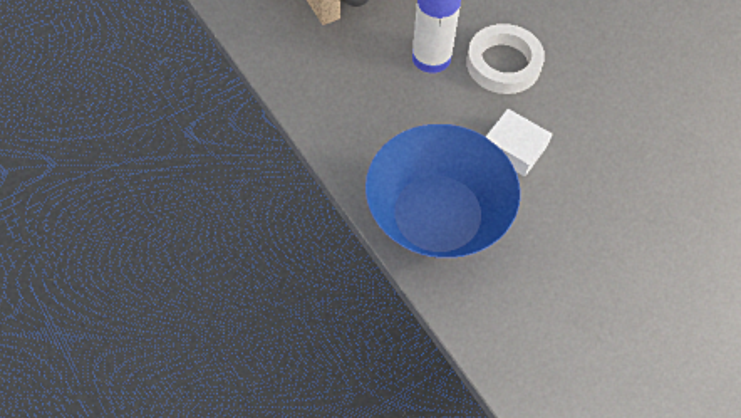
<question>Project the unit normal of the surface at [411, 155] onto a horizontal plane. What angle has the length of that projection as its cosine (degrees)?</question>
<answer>31 degrees</answer>
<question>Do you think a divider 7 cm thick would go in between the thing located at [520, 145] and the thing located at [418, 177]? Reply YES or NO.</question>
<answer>NO</answer>
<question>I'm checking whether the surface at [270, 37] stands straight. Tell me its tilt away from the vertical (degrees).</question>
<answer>90 degrees</answer>
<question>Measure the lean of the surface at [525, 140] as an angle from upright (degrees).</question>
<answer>90 degrees</answer>
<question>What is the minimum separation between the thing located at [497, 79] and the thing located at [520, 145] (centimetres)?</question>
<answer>5 cm</answer>
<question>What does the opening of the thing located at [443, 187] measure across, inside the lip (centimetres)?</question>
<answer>19 cm</answer>
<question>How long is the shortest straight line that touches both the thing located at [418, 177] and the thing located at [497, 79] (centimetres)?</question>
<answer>14 cm</answer>
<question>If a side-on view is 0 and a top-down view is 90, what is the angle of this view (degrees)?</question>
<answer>61 degrees</answer>
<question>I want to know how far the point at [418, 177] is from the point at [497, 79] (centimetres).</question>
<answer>20 cm</answer>
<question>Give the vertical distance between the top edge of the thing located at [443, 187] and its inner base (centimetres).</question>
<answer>7 cm</answer>
